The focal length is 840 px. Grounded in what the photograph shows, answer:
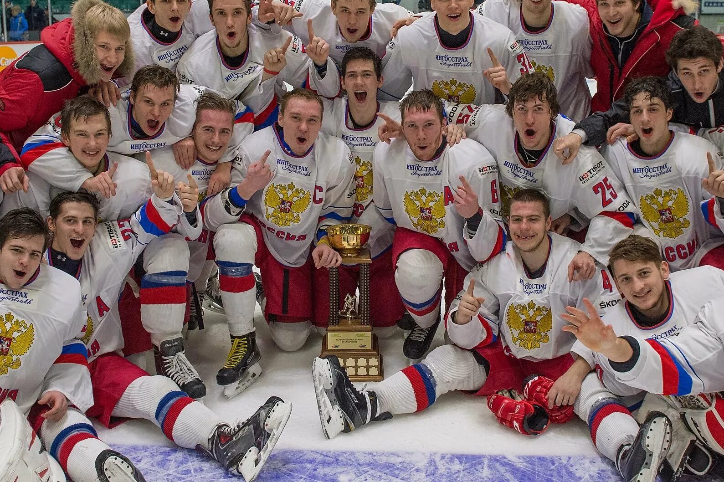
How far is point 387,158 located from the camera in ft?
13.1

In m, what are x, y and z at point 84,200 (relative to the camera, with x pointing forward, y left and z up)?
(3.23, 1.07, 0.16)

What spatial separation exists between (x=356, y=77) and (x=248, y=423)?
1.83 metres

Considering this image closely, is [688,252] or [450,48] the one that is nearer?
[688,252]

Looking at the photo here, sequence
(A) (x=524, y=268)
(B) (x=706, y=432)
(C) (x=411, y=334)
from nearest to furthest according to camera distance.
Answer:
(B) (x=706, y=432), (A) (x=524, y=268), (C) (x=411, y=334)

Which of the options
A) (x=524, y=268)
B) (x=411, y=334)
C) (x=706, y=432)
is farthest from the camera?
(x=411, y=334)

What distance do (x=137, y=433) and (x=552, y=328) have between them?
1677mm

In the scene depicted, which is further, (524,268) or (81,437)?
(524,268)

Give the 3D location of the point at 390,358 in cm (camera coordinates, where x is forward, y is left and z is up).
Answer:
(404, -14, -56)

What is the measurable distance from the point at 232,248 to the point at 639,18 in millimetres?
2296

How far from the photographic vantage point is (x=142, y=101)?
150 inches

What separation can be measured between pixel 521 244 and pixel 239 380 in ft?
4.40

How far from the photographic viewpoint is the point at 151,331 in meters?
3.68

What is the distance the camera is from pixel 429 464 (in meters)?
3.07

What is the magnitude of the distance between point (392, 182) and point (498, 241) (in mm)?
642

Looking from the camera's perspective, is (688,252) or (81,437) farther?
(688,252)

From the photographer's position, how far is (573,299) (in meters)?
3.36

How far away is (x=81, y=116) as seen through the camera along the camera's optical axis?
3513 millimetres

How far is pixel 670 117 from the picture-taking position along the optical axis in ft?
11.8

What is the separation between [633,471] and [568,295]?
796mm

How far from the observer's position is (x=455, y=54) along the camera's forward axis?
4.23m

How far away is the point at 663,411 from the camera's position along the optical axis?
116 inches

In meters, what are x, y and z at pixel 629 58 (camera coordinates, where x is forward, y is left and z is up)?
(4.11, -1.33, 0.91)
